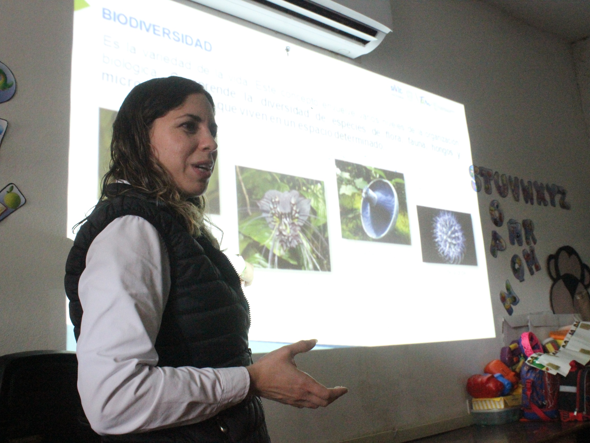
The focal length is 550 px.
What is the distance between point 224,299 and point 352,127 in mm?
1631

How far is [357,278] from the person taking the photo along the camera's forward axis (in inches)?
86.8

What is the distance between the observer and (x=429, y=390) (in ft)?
8.03

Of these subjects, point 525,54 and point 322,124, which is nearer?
point 322,124

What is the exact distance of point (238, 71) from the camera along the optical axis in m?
2.01

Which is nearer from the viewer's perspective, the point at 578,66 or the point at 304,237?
the point at 304,237

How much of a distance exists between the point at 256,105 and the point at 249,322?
3.99 ft

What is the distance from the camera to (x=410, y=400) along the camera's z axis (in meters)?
2.36

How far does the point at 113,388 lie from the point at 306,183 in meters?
1.50

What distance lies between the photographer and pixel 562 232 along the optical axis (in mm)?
3570

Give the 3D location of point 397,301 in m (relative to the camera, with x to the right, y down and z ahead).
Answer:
(0.44, 0.34, 2.33)

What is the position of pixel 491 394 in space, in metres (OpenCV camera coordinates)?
(0.91, 0.80, 2.53)

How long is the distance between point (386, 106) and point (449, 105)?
0.58 meters

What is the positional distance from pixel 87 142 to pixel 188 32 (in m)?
0.57

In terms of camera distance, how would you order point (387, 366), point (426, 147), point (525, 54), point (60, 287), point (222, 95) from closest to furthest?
point (60, 287) → point (222, 95) → point (387, 366) → point (426, 147) → point (525, 54)

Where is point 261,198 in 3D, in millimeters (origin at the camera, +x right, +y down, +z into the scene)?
(-119, -82, 1968)

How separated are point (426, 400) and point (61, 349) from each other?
160 centimetres

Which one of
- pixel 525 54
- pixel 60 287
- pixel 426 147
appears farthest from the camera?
pixel 525 54

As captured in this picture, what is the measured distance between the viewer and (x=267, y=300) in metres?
1.86

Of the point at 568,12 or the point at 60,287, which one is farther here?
the point at 568,12

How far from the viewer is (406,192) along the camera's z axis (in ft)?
8.34

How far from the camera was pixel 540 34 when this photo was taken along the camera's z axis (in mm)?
3999

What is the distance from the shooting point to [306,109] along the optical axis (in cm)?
220
